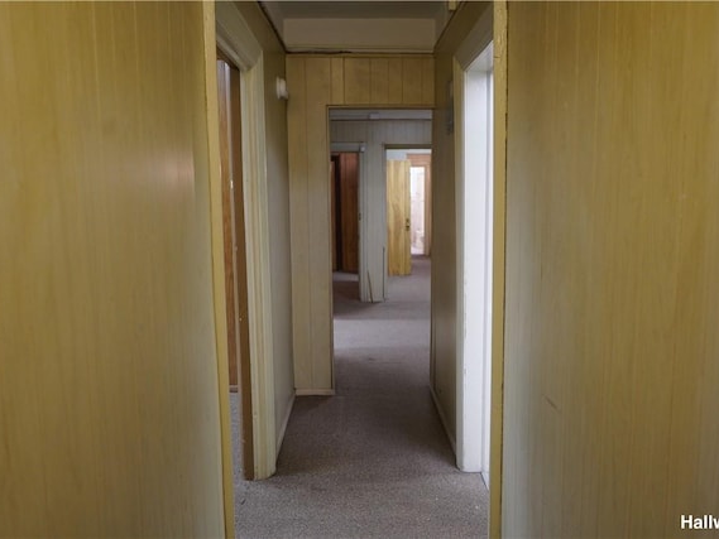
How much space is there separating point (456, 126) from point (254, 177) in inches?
38.8

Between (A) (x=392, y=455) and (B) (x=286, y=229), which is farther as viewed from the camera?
(B) (x=286, y=229)

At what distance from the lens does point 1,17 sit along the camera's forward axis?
2.57 feet

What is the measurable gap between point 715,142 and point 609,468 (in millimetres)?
673

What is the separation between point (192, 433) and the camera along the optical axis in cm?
164

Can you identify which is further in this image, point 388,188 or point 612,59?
point 388,188

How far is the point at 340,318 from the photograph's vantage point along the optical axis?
6664mm

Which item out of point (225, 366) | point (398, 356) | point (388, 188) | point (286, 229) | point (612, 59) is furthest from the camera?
point (388, 188)

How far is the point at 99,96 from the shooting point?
3.45 feet

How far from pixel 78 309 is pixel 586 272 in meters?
0.98

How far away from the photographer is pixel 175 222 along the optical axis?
1.48m

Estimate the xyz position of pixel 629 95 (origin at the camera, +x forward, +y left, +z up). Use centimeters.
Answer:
(109, -49, 31)

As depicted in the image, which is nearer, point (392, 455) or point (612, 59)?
point (612, 59)

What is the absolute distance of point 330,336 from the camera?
13.6 feet

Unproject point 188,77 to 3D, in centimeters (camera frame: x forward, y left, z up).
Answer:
(163, 45, 51)

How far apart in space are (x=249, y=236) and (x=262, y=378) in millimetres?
675

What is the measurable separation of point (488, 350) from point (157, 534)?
1901 mm

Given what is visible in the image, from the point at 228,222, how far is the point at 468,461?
2.05m

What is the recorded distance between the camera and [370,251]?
7639mm

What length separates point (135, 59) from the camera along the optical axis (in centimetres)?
121

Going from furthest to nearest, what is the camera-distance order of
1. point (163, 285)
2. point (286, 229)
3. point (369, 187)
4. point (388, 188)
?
point (388, 188) → point (369, 187) → point (286, 229) → point (163, 285)

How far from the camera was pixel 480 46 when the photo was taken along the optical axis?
2380 mm

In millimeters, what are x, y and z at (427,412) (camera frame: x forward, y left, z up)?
(3837, -432, -903)
